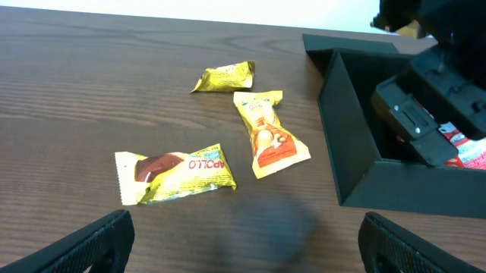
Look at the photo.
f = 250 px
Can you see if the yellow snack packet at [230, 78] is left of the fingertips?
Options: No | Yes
Yes
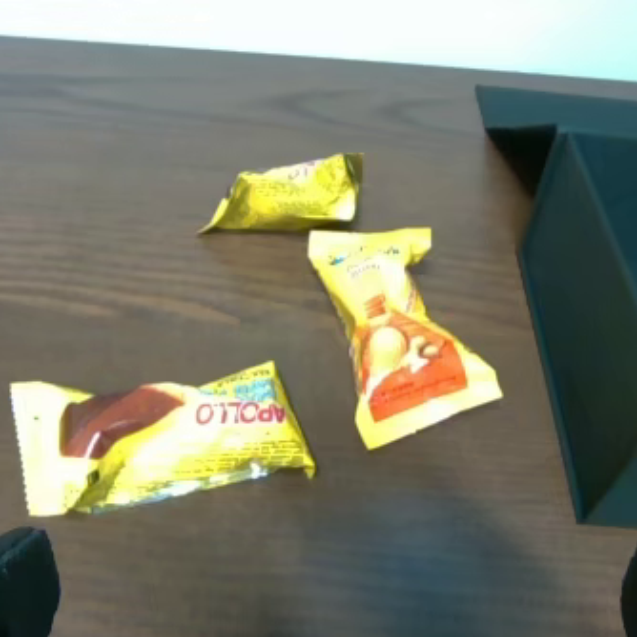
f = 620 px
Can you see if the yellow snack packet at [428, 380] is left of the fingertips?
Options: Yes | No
No
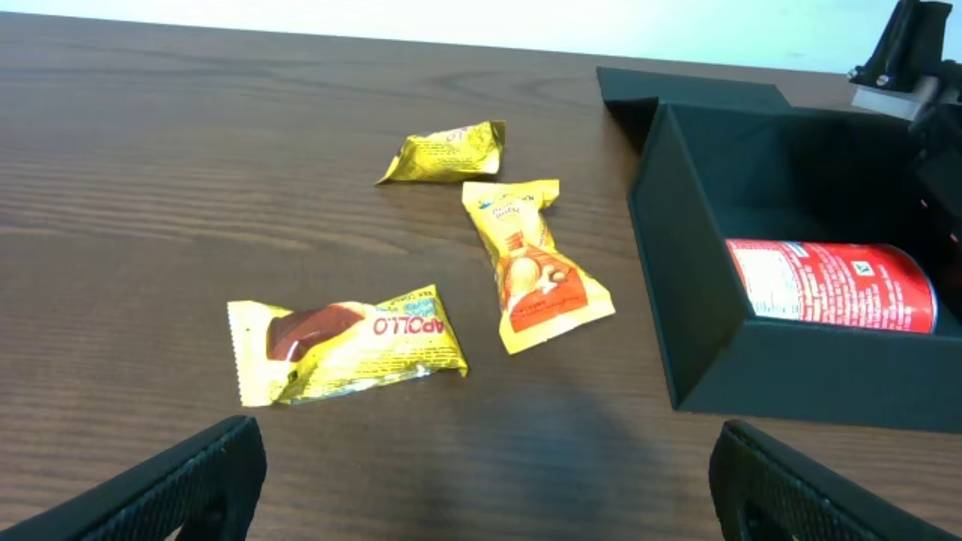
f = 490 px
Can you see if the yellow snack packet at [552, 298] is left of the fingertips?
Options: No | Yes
No
